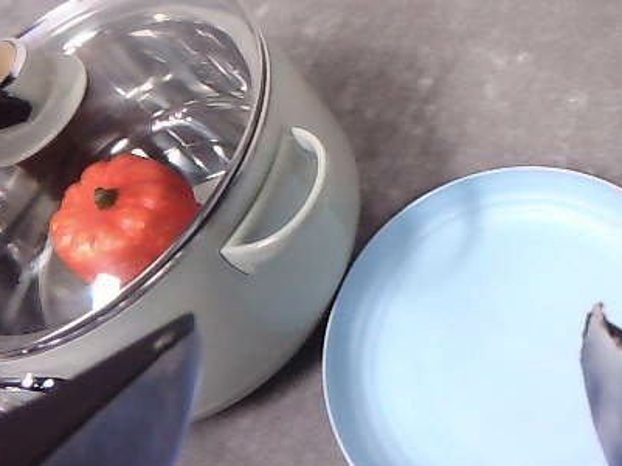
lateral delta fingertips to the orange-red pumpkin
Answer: left 144 millimeters
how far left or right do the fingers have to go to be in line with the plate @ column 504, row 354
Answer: right 60 millimeters
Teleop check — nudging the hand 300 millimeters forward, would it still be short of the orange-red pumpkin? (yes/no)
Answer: no
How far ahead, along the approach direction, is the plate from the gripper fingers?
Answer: 197 millimeters
